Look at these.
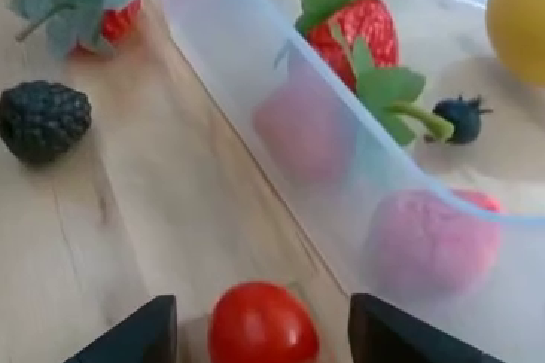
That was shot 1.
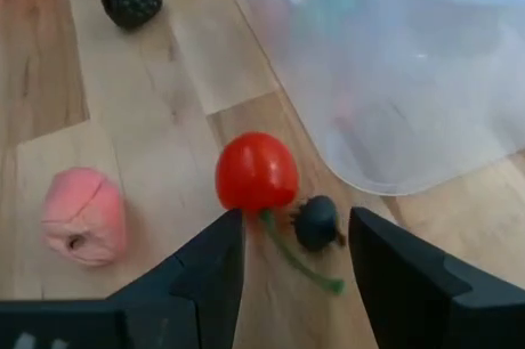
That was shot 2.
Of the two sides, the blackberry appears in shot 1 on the left.
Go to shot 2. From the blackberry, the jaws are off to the right as seen in the photo.
